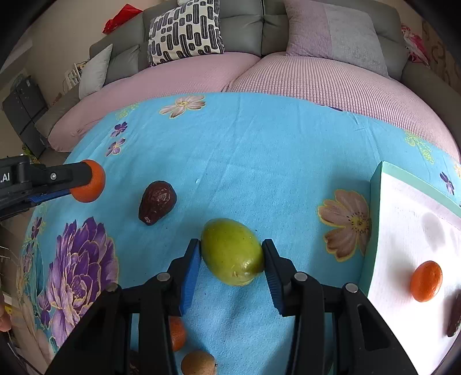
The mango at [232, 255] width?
4.8 centimeters.
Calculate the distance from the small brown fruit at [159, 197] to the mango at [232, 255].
8.9 centimeters.
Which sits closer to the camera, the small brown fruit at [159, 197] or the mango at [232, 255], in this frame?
The mango.
